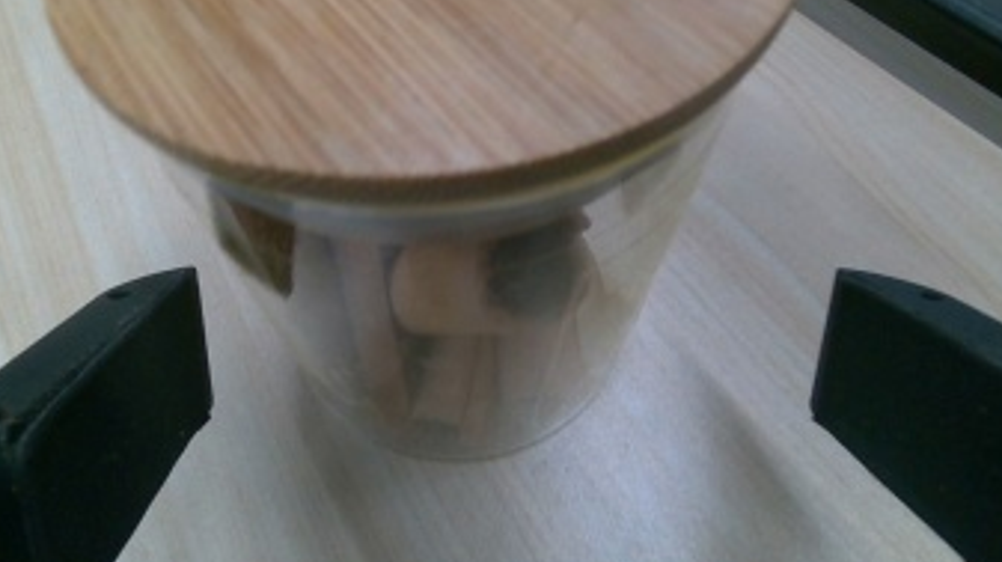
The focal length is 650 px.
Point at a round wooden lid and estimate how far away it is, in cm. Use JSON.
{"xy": [402, 49], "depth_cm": 4.6}
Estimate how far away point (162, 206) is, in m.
0.146
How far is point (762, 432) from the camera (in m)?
0.114
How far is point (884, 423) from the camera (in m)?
0.075
